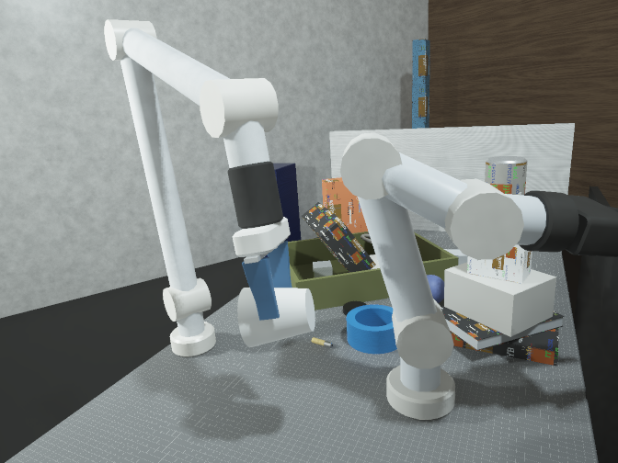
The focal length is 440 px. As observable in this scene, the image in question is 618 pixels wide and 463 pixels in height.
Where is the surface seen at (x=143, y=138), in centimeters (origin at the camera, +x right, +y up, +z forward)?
(-29.7, 16.8, 79.9)

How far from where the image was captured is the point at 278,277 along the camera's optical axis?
0.608 m

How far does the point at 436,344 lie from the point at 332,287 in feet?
1.343

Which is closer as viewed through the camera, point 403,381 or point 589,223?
point 589,223

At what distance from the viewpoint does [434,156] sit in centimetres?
146.5

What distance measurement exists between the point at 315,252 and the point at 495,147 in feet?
2.126

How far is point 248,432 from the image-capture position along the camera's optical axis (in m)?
0.652

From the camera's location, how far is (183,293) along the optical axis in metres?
0.837

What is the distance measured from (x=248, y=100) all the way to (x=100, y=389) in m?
1.869

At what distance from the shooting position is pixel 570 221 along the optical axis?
1.692 feet

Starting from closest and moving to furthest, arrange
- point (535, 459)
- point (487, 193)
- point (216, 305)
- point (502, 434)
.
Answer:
point (487, 193) → point (535, 459) → point (502, 434) → point (216, 305)

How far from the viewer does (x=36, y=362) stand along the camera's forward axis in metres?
2.197

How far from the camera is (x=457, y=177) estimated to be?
1.452m

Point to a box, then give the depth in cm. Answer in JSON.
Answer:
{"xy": [500, 299], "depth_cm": 76.6}

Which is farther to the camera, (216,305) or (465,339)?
(216,305)

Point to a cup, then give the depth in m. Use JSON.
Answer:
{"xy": [280, 327], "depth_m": 0.544}

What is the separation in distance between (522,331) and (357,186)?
1.505 feet

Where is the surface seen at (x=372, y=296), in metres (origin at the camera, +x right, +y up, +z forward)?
(0.149, -0.152, 1.040)

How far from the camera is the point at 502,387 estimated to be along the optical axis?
28.06 inches
